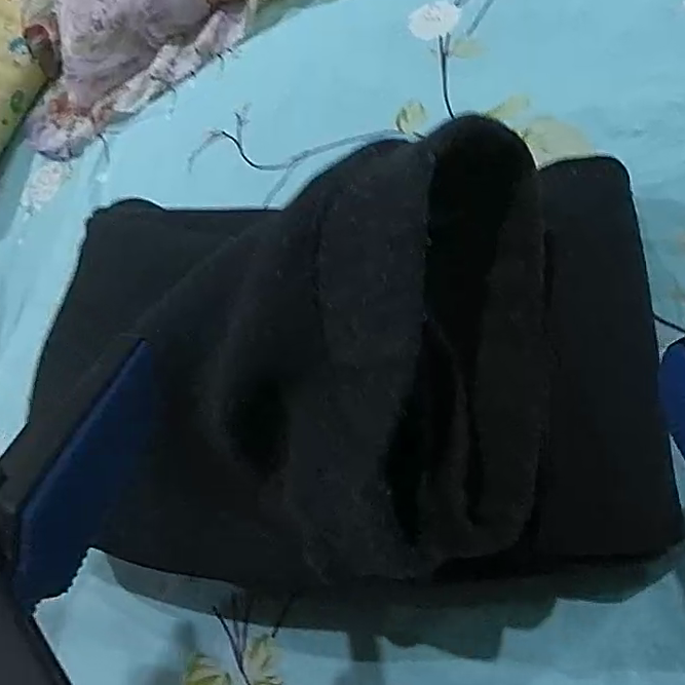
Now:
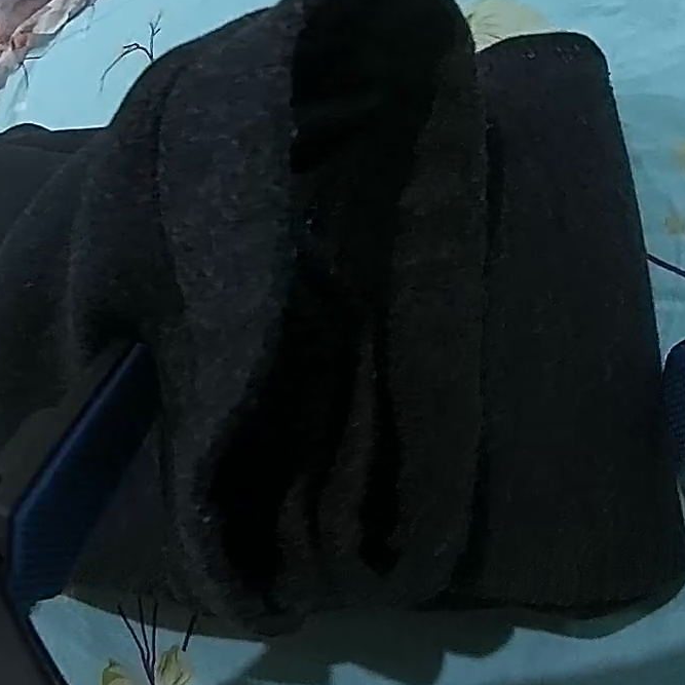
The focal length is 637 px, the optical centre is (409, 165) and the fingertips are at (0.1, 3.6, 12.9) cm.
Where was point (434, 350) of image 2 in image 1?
[507, 380]
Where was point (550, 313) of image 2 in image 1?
[586, 355]
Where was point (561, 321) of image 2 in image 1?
[593, 361]
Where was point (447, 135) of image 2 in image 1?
[517, 235]
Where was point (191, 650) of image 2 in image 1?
[280, 638]
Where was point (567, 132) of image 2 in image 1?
[600, 232]
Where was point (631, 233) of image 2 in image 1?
[644, 301]
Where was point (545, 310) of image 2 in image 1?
[583, 353]
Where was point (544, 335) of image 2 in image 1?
[582, 370]
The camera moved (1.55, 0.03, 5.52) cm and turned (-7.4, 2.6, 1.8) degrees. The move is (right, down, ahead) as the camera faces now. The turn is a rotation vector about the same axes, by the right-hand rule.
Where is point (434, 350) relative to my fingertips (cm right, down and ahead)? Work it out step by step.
In image 1: (507, 380)
Lens distortion: too large to triangulate
Depth by eye ≈ 10.7 cm
Right of the camera = (x − centre x) × depth / focal length = (434 − 409) × 10.7 / 637 = 0.4 cm
Down from the camera = (y − centre y) × depth / focal length = (350 − 165) × 10.7 / 637 = 3.1 cm
From the fingertips = (right, down, depth) − fingertips = (0.4, 3.1, 10.7) − (0.1, 3.6, 12.9) = (0.3, -0.5, -2.2) cm
Is that point where the fingertips would close? yes
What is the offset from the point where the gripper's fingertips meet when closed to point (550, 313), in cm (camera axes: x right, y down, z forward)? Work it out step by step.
In image 1: (586, 355)
Lens distortion: too large to triangulate
Depth by eye ≈ 11.6 cm
Right of the camera ≈ 2.7 cm
Down from the camera ≈ 2.8 cm
From the fingertips = (right, down, depth) − fingertips = (2.7, 2.8, 11.6) − (0.1, 3.6, 12.9) = (2.6, -0.8, -1.3) cm
Is that point where the fingertips would close? maybe
